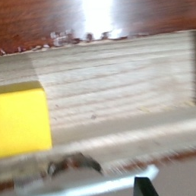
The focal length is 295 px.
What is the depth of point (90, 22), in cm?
19.0
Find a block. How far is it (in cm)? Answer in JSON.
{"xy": [15, 120], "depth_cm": 23.4}
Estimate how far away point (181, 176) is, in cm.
40.6
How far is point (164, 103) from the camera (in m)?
0.30
